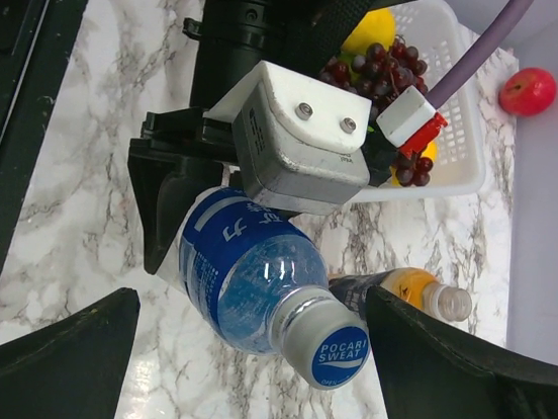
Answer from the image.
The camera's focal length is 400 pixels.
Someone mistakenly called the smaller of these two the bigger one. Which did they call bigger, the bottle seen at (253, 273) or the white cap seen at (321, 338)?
The white cap.
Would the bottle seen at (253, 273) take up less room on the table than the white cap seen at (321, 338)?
No.
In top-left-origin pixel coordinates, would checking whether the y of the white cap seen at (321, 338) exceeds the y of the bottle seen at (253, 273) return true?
Yes.
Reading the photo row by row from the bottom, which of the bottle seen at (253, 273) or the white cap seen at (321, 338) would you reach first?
The white cap.
